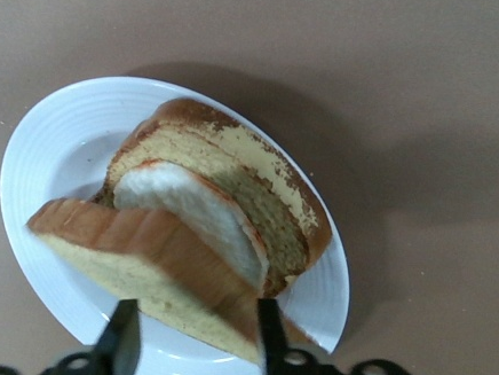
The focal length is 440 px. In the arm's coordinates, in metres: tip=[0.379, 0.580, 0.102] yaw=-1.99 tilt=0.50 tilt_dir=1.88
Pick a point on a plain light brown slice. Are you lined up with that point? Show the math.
Plain light brown slice: at (150, 266)
Where the gripper would land: (200, 316)
Gap right in the picture: about -0.014 m
Gap up in the picture: about 0.027 m
Picture right, in the arm's axes = (cos(yaw), sin(yaw)) = (cos(-1.99), sin(-1.99)) = (-0.407, -0.913)
Picture up, in the arm's axes = (-sin(yaw), cos(yaw)) = (0.913, -0.407)
Move = gap right * picture right + gap up * picture up = -0.014 * (-0.407, -0.913) + 0.027 * (0.913, -0.407) = (0.030, 0.002) m
New position = tip + move = (0.379, 0.580) + (0.030, 0.002) = (0.409, 0.582) m
Length of the move = sqrt(0.030^2 + 0.002^2) = 0.030 m
Lined up (within 0.02 m)? 0.030 >= 0.02, so no
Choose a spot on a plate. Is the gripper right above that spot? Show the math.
Plate: at (41, 169)
Where the gripper would land: (200, 316)
Gap right in the picture: about -0.127 m
Gap up in the picture: about 0.012 m
Picture right, in the arm's axes = (cos(yaw), sin(yaw)) = (cos(-1.99), sin(-1.99)) = (-0.407, -0.913)
Picture up, in the arm's axes = (-sin(yaw), cos(yaw)) = (0.913, -0.407)
Move = gap right * picture right + gap up * picture up = -0.127 * (-0.407, -0.913) + 0.012 * (0.913, -0.407) = (0.063, 0.111) m
New position = tip + move = (0.379, 0.580) + (0.063, 0.111) = (0.442, 0.691) m
Length of the move = sqrt(0.063^2 + 0.111^2) = 0.128 m
Lined up (within 0.02 m)? 0.128 >= 0.02, so no
